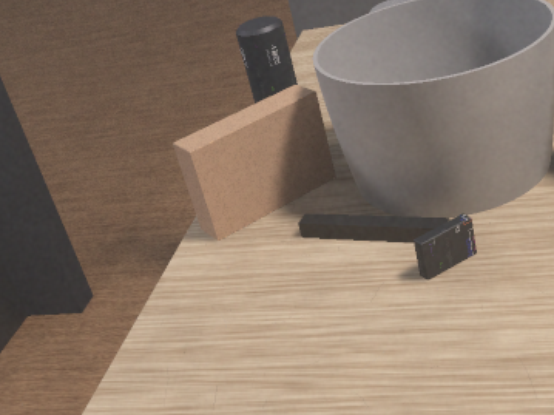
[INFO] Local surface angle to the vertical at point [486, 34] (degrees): 5
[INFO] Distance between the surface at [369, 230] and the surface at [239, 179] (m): 0.141
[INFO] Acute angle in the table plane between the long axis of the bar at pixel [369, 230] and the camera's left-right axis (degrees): 25
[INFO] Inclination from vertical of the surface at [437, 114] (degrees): 4
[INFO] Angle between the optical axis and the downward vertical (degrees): 62
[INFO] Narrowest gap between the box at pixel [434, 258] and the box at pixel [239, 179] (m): 0.202
